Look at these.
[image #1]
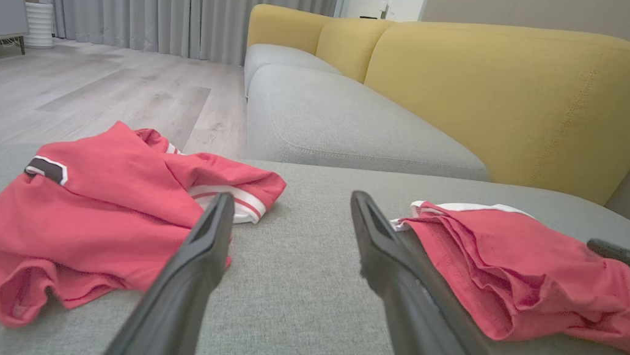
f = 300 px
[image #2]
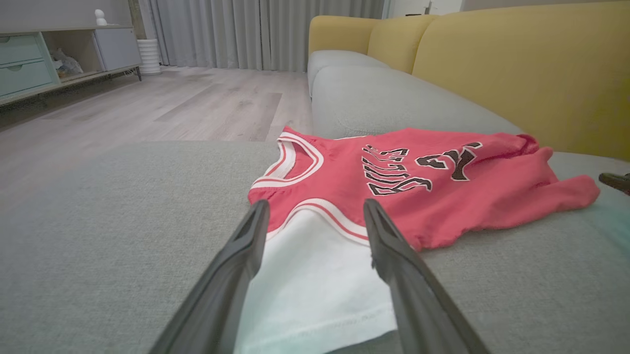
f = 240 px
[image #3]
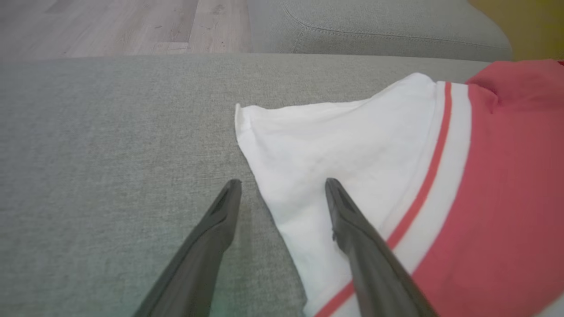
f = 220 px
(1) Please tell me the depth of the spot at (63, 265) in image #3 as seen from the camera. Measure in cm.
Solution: about 9.0 cm
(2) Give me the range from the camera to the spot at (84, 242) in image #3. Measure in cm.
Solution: about 9.7 cm
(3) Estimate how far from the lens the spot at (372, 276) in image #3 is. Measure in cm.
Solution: about 6.5 cm
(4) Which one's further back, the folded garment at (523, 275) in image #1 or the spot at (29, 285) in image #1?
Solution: the folded garment at (523, 275) in image #1
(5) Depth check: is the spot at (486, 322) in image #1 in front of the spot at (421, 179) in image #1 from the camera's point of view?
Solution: yes
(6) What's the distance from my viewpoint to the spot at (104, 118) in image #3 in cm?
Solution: about 14.2 cm
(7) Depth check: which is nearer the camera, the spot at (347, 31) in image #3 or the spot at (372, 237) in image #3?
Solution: the spot at (372, 237) in image #3
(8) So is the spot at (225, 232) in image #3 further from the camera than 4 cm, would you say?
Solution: yes
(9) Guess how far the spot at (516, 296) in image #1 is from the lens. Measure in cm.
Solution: about 20.2 cm
